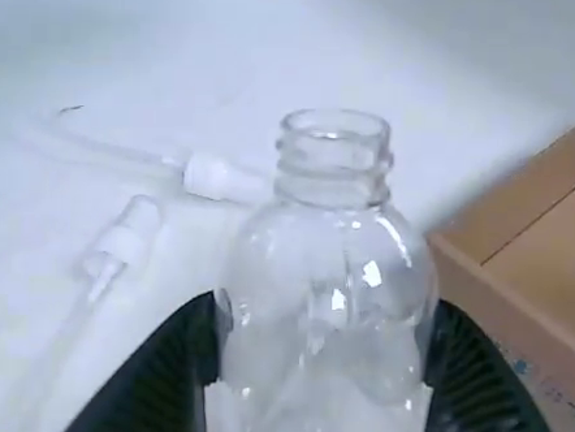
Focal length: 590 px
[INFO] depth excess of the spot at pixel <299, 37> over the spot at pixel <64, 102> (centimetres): 6.5
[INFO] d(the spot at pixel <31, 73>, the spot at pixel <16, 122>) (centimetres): 5.6
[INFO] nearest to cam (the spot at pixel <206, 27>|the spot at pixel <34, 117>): spot at pixel <34, 117>
